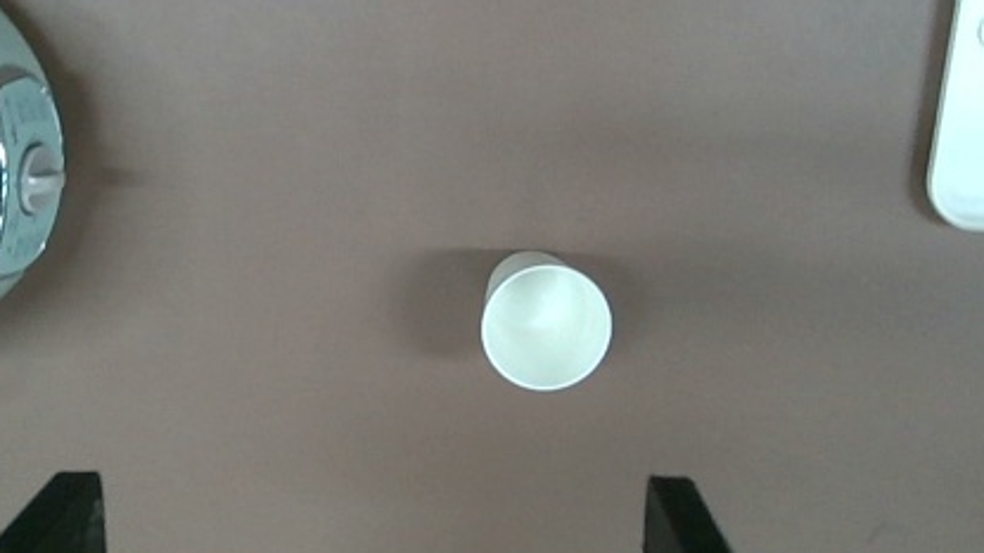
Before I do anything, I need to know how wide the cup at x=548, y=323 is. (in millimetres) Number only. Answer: 75
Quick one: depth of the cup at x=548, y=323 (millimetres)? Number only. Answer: 550
